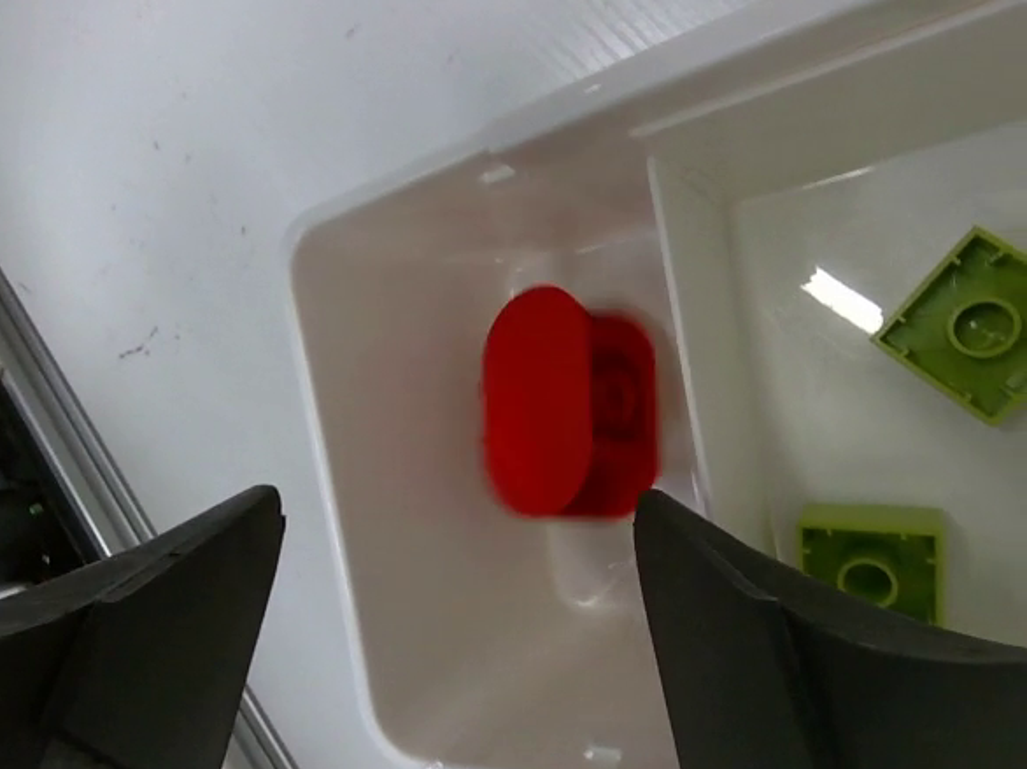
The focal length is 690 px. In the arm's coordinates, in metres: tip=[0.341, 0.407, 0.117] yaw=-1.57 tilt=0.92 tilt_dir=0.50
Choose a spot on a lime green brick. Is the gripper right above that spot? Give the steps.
Lime green brick: at (880, 552)
Where the gripper would land: (564, 467)
Gap right in the picture ≈ 0.078 m
Gap up in the picture ≈ -0.016 m
Picture right, in the arm's axes = (cos(yaw), sin(yaw)) = (cos(-1.57), sin(-1.57)) = (0.001, -1.000)
Picture up, in the arm's axes = (-sin(yaw), cos(yaw)) = (1.000, 0.001)
Move = gap right × picture right + gap up × picture up = 0.078 × (0.001, -1.000) + (-0.016) × (1.000, 0.001) = (-0.016, -0.078) m
Target = tip + move = (0.341, 0.407) + (-0.016, -0.078) = (0.325, 0.329) m
Length of the move = √((-0.016)² + (-0.078)²) = 0.080 m
Lined up (within 0.02 m)? 0.080 ≥ 0.02, so no
